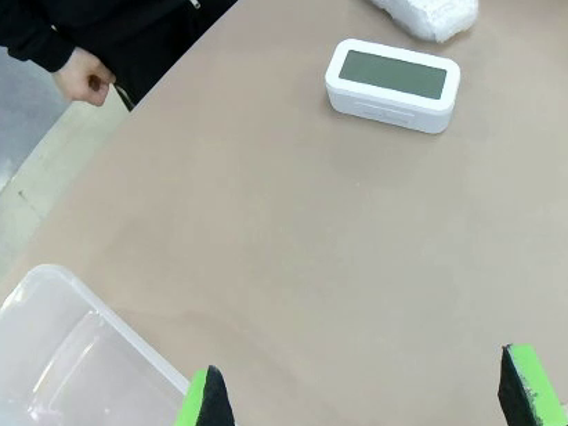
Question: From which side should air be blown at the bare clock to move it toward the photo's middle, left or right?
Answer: Right

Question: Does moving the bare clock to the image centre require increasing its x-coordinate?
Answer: No

